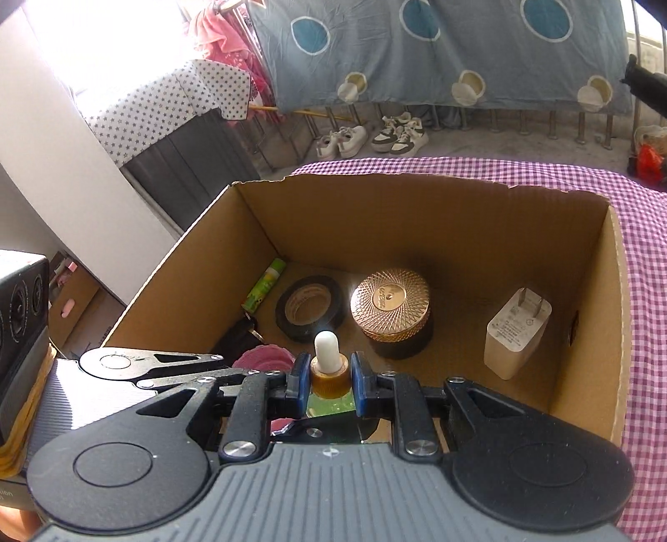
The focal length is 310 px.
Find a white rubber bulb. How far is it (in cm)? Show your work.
Position in the image: (326, 345)
Edge pixels: (325, 330), (330, 374)
Apparent span = √((330 - 325)² + (374 - 330)²) = 44 px
Real span ≈ 1.9 cm
Depth = focal length · real span / apparent span = 310 · 1.9 / 44 = 13.4 cm
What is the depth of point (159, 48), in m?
1.12
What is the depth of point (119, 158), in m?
0.74
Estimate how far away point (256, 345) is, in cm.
26.0
